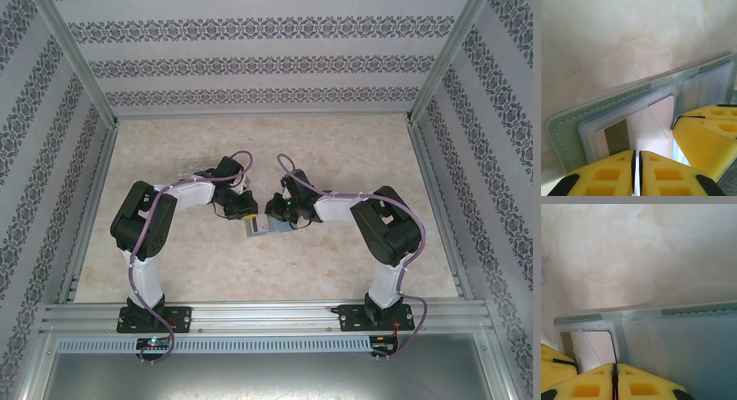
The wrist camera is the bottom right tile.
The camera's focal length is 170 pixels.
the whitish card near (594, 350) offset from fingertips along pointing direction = 1.8 cm.
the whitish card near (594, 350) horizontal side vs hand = Left.
